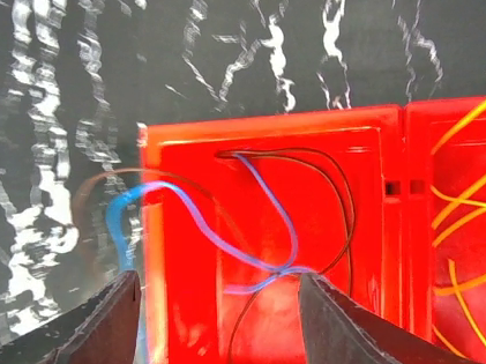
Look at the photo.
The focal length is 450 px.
(1) What's the lateral misalignment of the red tray @ (186, 334) relative to the jaws? (Unit: inches) Use a full sentence.
Solution: Taken left-right from the claw, the red tray @ (186, 334) is located 0.7 inches to the left.
(2) How far does the arm still need to advance before the fingertips are even with the red tray @ (186, 334)? (Unit: inches) Use a full sentence.
Solution: In the gripper's forward direction, the gap from the tips to the red tray @ (186, 334) measures 1.2 inches.
